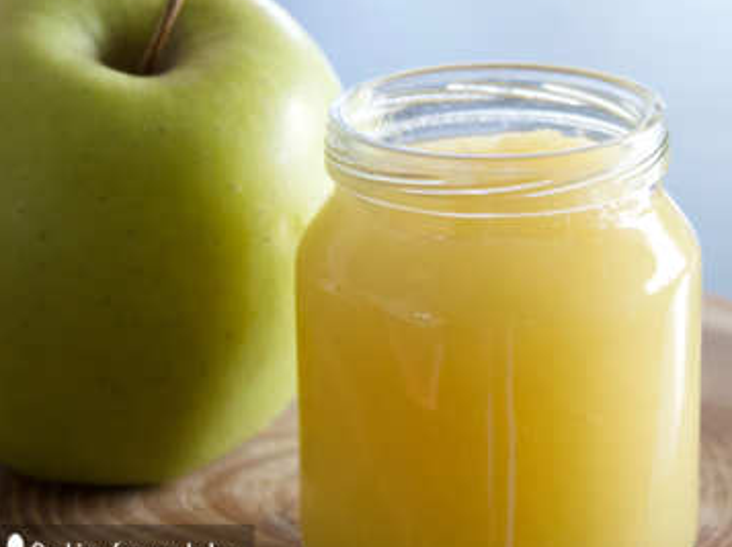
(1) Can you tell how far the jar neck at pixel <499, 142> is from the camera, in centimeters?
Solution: 31.2 centimeters or so.
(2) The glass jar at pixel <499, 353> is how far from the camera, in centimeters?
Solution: Estimated at 29.2 centimeters.
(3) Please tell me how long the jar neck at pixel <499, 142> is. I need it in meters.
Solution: It's about 0.049 meters long.
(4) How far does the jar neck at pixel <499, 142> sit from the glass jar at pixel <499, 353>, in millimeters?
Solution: About 36 millimeters apart.
